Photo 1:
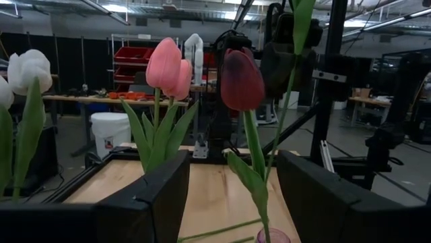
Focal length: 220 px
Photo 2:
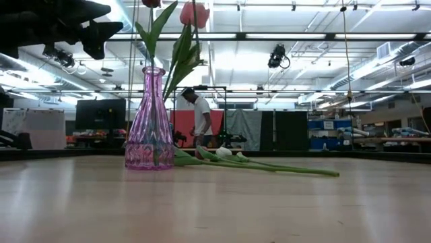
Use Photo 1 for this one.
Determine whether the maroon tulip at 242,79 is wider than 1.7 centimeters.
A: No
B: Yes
B
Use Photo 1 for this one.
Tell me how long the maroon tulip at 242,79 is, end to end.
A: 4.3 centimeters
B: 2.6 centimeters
A
